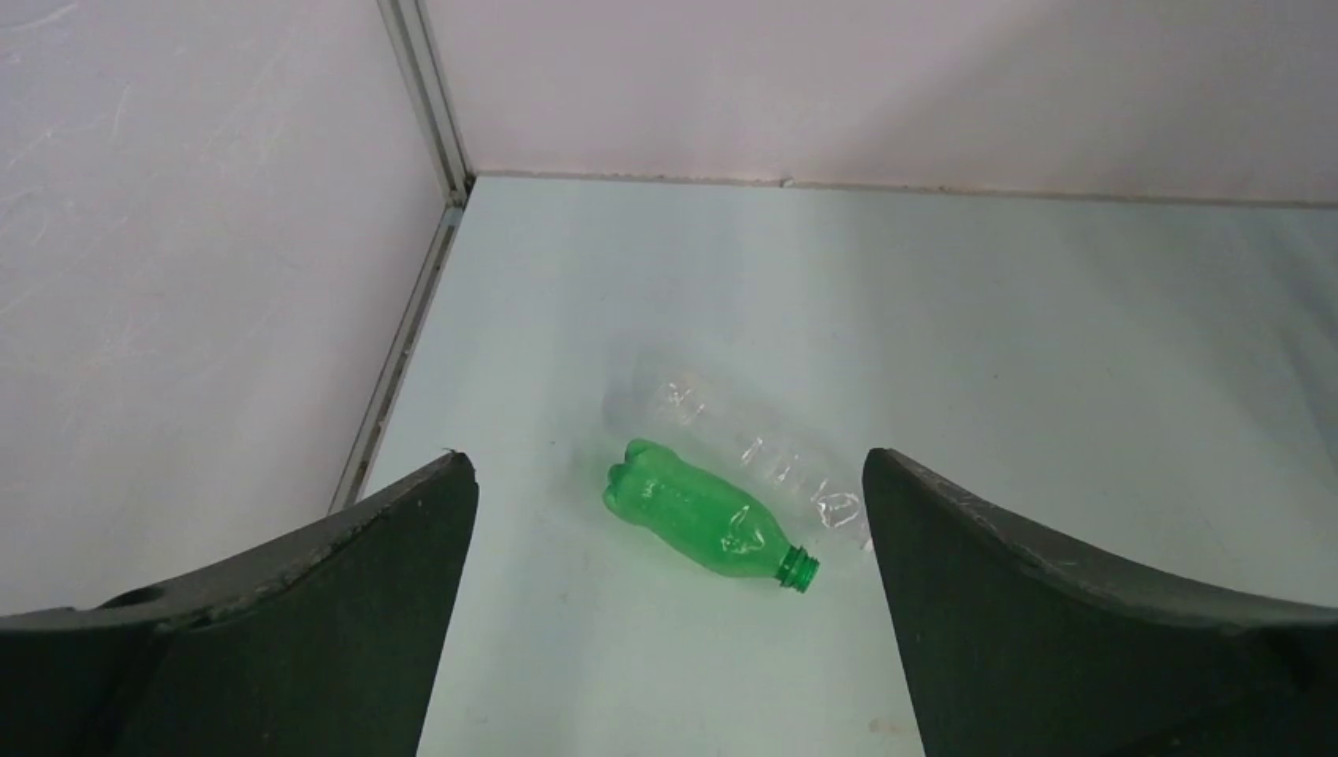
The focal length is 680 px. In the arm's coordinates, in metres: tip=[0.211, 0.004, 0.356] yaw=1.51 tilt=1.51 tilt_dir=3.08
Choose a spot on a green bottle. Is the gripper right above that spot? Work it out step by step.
Green bottle: at (676, 500)
Where the gripper would land: (678, 727)
Error right in the image ≈ 0.001 m
Error up in the image ≈ 0.134 m
Image right, in the arm's axes = (cos(yaw), sin(yaw)) = (cos(1.51), sin(1.51)) = (0.061, 0.998)
Image up, in the arm's axes = (-sin(yaw), cos(yaw)) = (-0.998, 0.061)
Move = error right × image right + error up × image up = 0.001 × (0.061, 0.998) + 0.134 × (-0.998, 0.061) = (-0.134, 0.009) m
New position = tip + move = (0.211, 0.004) + (-0.134, 0.009) = (0.077, 0.013) m
Length of the move = √((-0.134)² + 0.009²) = 0.134 m
Lined up (within 0.02 m)? 0.134 ≥ 0.02, so no
